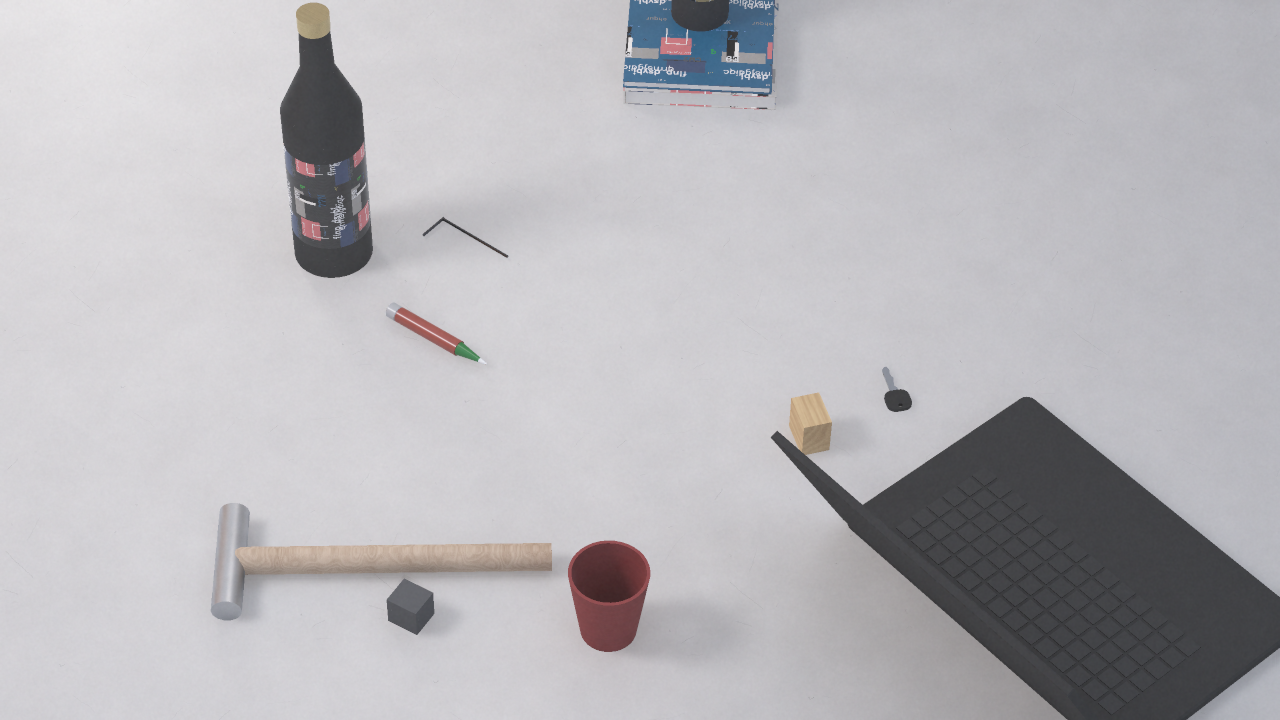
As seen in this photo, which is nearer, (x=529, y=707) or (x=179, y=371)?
(x=529, y=707)

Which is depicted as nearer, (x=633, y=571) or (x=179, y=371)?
(x=633, y=571)

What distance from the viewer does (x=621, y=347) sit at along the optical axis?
273.1cm

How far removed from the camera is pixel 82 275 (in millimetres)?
2784

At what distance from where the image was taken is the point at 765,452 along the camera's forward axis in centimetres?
264.6

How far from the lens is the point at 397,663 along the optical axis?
2479mm

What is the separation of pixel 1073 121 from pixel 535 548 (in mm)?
792

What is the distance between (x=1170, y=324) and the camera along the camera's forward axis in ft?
9.064

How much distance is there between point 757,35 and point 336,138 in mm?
539

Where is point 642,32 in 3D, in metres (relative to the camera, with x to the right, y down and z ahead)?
(0.003, -0.339, 2.993)

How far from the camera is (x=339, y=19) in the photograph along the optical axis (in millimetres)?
3042

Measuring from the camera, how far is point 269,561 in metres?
2.523

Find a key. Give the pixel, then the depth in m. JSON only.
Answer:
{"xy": [895, 395], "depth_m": 2.691}

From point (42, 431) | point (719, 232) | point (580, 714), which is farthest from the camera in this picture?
point (719, 232)

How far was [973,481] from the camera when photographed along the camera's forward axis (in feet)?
8.562

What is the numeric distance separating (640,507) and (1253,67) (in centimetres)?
87.6

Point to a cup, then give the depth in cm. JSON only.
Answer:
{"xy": [608, 593], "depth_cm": 250.9}

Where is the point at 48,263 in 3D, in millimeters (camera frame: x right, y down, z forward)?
(-571, -93, 2794)

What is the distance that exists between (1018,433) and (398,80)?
0.767 meters
